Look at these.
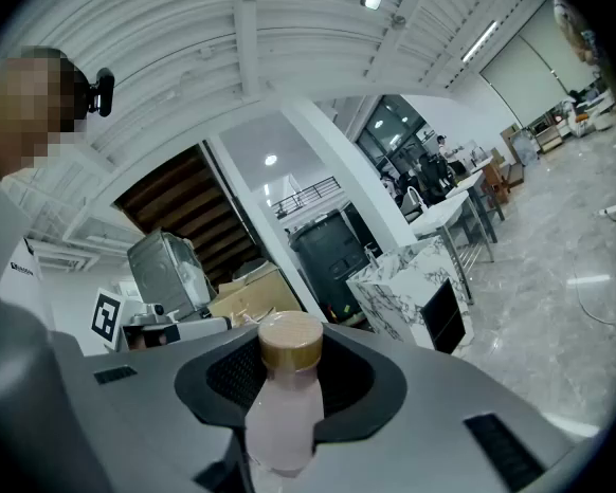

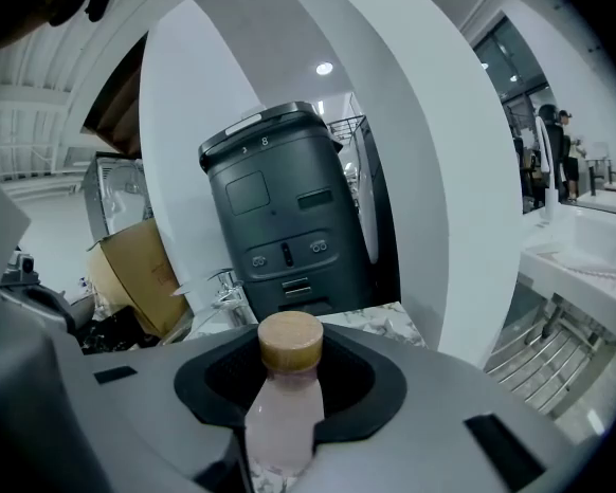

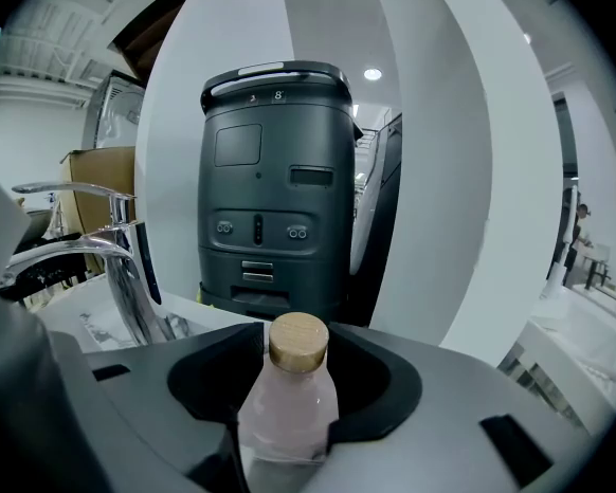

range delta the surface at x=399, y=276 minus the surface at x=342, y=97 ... -0.08m.
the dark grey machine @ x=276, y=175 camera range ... 0.42m.
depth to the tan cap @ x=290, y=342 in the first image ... 0.08m.
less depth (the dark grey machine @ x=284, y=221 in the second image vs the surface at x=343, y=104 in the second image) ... The dark grey machine @ x=284, y=221 in the second image.
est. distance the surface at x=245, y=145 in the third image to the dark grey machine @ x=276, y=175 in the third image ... 0.13m.
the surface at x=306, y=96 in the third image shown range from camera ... 0.36m.
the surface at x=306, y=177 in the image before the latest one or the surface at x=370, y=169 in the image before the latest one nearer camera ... The surface at x=306, y=177 in the image before the latest one.
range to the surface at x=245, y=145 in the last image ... 0.40m.
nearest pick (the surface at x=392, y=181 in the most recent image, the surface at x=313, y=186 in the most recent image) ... The surface at x=313, y=186 in the most recent image.
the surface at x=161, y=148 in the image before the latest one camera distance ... 0.47m.
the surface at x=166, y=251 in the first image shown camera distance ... 1.12m.
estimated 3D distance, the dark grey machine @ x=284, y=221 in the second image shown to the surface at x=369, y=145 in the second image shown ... 0.54m.
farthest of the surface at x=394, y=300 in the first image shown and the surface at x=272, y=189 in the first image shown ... The surface at x=272, y=189 in the first image shown.
